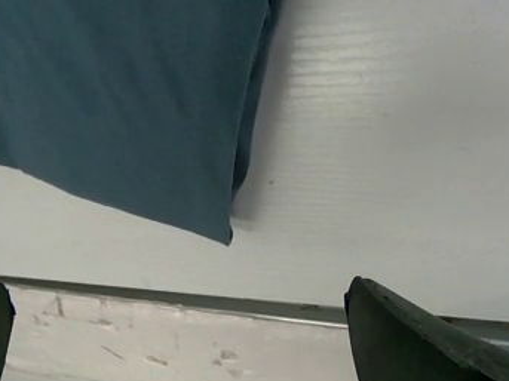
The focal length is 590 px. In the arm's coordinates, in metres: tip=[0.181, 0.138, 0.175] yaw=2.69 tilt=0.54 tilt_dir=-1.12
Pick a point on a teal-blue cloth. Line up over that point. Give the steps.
Teal-blue cloth: pixel (134, 83)
Going straight down, the gripper lands at: (330, 100)
Offset right in the image ≈ -0.086 m
Offset up in the image ≈ 0.005 m
Image right, in the arm's axes = (cos(yaw), sin(yaw)) = (cos(2.69), sin(2.69)) = (-0.900, 0.436)
Image up, in the arm's axes = (-sin(yaw), cos(yaw)) = (-0.436, -0.900)
Move = offset right * image right + offset up * image up = -0.086 * (-0.900, 0.436) + 0.005 * (-0.436, -0.900) = (0.075, -0.042) m
Target = tip + move = (0.181, 0.138) + (0.075, -0.042) = (0.256, 0.096) m
Distance to move = sqrt(0.075^2 + (-0.042)^2) = 0.086 m
Already lined up (within 0.02 m)? 0.086 >= 0.02, so no
